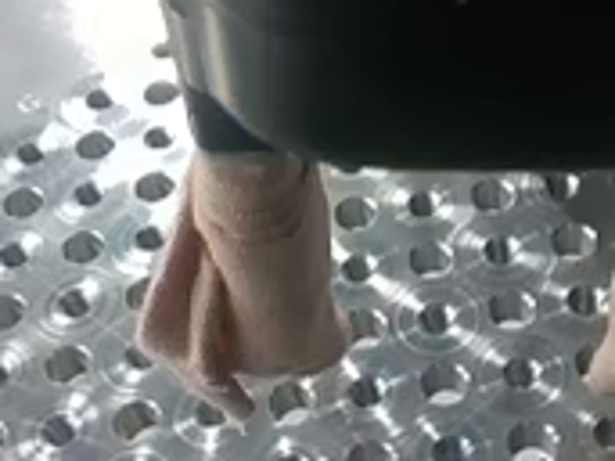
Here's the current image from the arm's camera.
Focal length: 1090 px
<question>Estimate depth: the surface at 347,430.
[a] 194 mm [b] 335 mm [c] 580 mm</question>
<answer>a</answer>
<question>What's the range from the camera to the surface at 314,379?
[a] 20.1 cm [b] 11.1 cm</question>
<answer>a</answer>
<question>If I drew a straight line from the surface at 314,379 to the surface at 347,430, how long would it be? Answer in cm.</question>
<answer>1.2 cm.</answer>
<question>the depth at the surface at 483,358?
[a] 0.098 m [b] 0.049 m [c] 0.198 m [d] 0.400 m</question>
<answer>c</answer>
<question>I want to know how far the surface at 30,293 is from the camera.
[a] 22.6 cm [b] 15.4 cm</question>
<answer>a</answer>
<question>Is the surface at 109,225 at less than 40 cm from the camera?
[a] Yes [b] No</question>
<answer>a</answer>
